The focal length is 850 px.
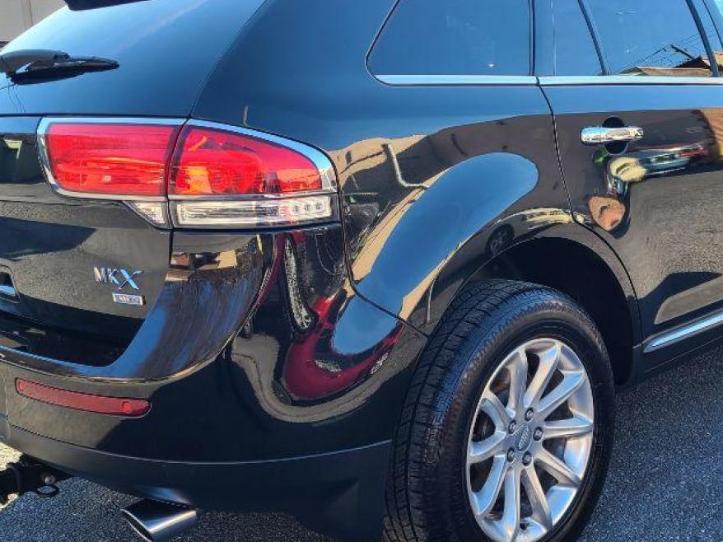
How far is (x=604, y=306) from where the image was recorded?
262cm

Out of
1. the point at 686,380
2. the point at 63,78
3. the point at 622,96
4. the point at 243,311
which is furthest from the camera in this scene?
the point at 686,380

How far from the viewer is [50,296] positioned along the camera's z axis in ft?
6.84

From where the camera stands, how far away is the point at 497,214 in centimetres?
210

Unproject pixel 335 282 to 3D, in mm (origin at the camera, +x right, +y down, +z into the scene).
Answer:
(-54, 23, 1828)

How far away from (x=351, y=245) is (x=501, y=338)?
0.49 meters

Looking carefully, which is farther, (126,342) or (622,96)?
(622,96)

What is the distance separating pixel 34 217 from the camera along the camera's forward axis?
2.08 meters

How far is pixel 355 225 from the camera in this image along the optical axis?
6.10 feet

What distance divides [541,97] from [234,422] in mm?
1203

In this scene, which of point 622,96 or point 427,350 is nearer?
point 427,350

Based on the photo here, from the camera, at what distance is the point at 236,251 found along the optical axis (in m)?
1.77

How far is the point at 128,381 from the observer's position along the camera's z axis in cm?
181

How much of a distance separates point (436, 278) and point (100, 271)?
755 mm

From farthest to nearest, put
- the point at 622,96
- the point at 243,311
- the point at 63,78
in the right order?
the point at 622,96
the point at 63,78
the point at 243,311

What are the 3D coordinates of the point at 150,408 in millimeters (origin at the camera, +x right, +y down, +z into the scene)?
(-433, 281, 1809)

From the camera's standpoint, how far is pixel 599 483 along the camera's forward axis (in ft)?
8.06

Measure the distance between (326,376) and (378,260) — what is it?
0.28 m

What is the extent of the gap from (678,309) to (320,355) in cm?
148

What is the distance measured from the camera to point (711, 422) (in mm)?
3236

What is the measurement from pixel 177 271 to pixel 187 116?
32 cm

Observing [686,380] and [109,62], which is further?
[686,380]

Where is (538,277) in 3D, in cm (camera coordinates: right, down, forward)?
(54, 2, 255)
